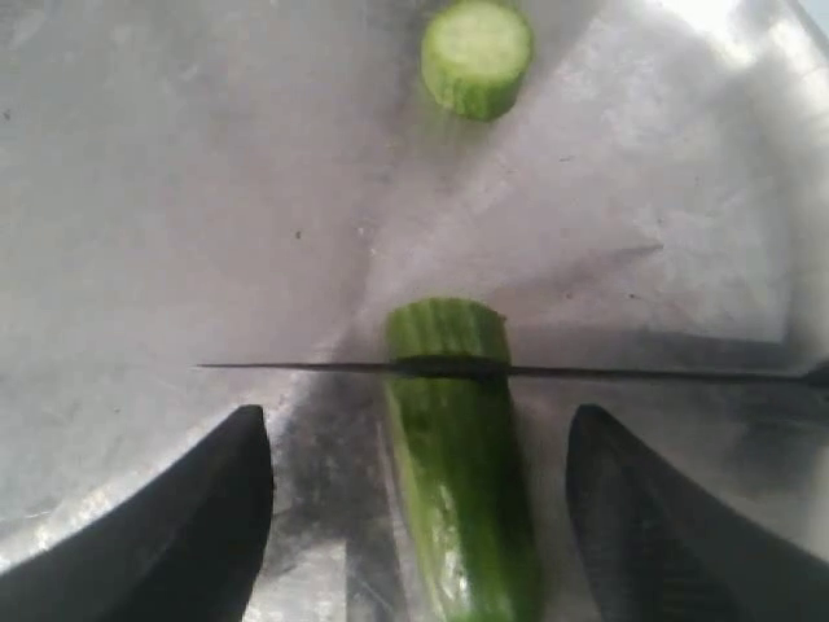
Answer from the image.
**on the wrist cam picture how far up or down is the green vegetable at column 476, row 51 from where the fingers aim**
up: 0.070 m

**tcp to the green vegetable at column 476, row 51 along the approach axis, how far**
around 0.056 m

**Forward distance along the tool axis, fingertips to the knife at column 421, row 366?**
around 0.018 m

